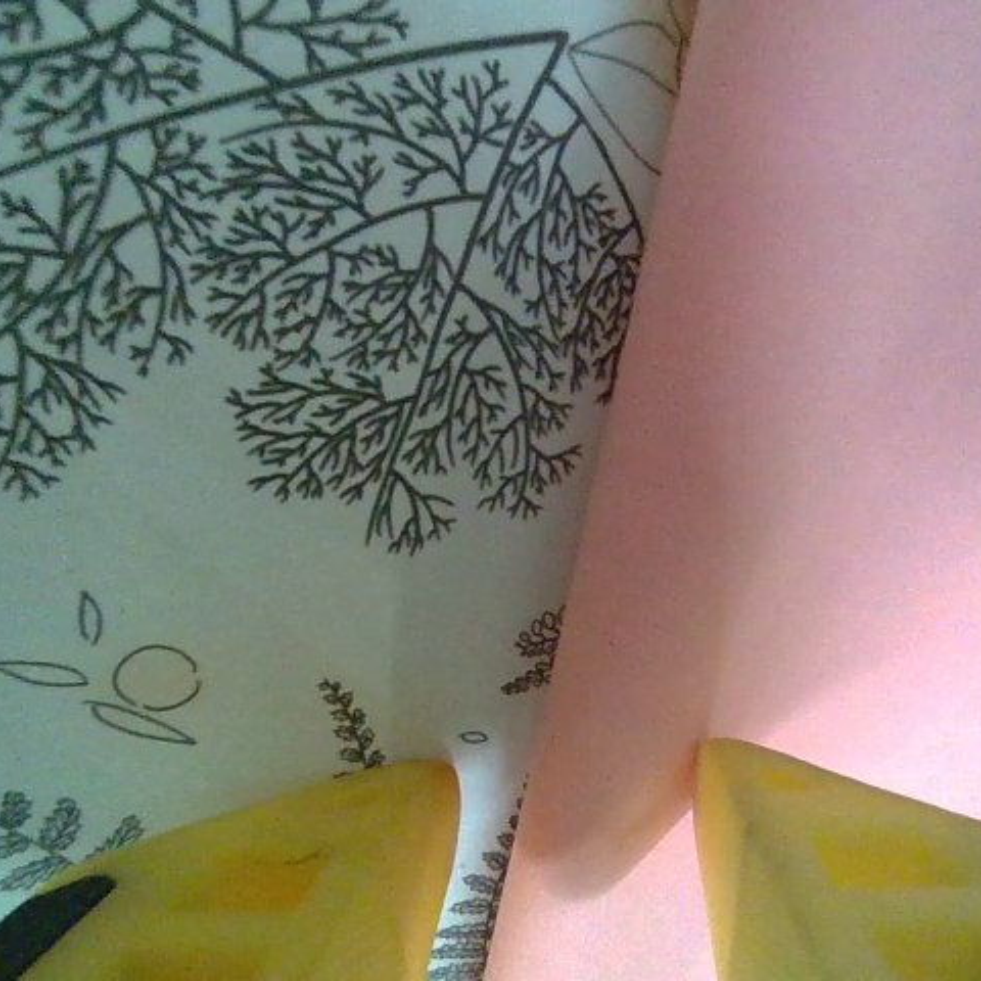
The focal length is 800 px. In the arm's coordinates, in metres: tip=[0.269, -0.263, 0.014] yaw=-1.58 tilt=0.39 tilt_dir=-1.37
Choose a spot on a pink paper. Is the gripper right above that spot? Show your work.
Pink paper: at (914, 348)
Going straight down, the gripper lands at: (565, 783)
Error right in the picture ≈ 0.042 m
Error up in the picture ≈ 0.047 m
Picture right, in the arm's axes = (cos(yaw), sin(yaw)) = (cos(-1.58), sin(-1.58)) = (-0.009, -1.000)
Picture up, in the arm's axes = (-sin(yaw), cos(yaw)) = (1.000, -0.009)
Move = error right · picture right + error up · picture up = 0.042 · (-0.009, -1.000) + 0.047 · (1.000, -0.009) = (0.047, -0.042) m
New position = tip + move = (0.269, -0.263) + (0.047, -0.042) = (0.316, -0.305) m
Distance to move = √(0.047² + (-0.042)²) = 0.063 m
Lined up (within 0.02 m)? 0.063 ≥ 0.02, so no
